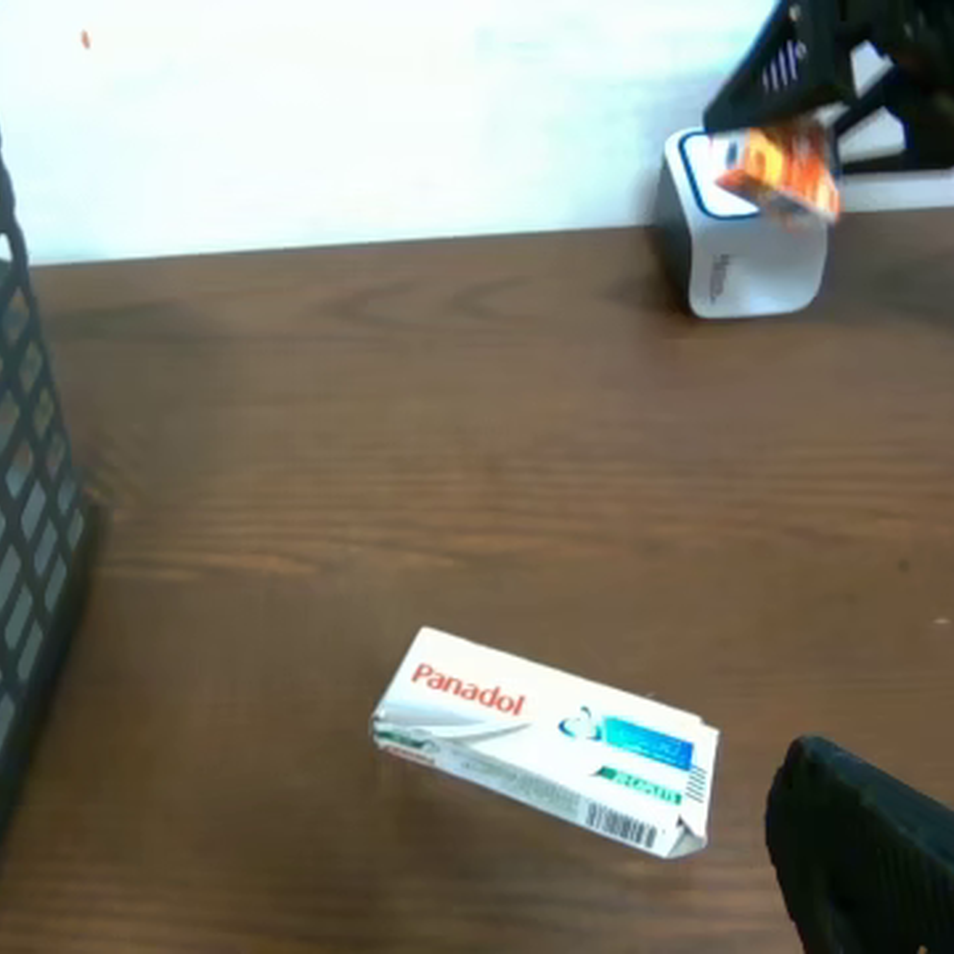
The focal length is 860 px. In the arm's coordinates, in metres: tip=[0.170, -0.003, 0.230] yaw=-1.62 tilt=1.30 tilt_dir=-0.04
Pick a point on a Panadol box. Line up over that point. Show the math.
Panadol box: at (600, 756)
Going straight down, the gripper lands: below the image
Error right in the image ~ 0.076 m
Error up in the image ~ 0.126 m
Image right, in the arm's axes = (cos(yaw), sin(yaw)) = (cos(-1.62), sin(-1.62)) = (-0.049, -0.999)
Image up, in the arm's axes = (-sin(yaw), cos(yaw)) = (0.999, -0.049)
Move = error right * image right + error up * image up = 0.076 * (-0.049, -0.999) + 0.126 * (0.999, -0.049) = (0.122, -0.082) m
Goal = tip + move = (0.170, -0.003) + (0.122, -0.082) = (0.292, -0.085) m
Distance to move = sqrt(0.122**2 + (-0.082)**2) = 0.147 m
Lined up to begin with (within 0.02 m)? 0.147 >= 0.02, so no
